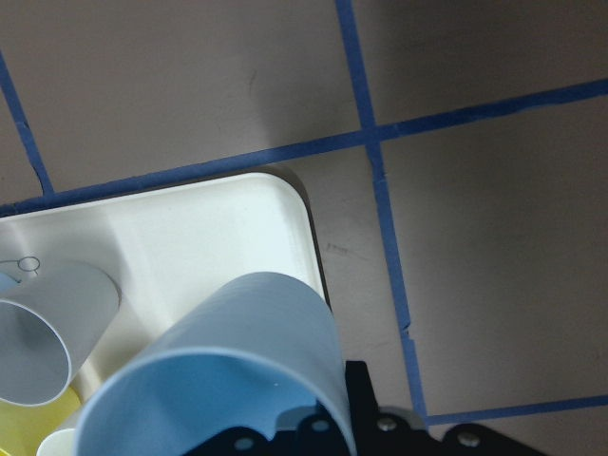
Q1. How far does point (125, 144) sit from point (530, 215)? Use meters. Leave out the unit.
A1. 0.283

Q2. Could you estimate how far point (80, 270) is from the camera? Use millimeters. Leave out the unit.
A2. 316

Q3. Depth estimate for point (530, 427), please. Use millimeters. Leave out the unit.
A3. 354

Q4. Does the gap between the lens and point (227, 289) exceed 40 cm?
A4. No.

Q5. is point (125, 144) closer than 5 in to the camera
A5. No.

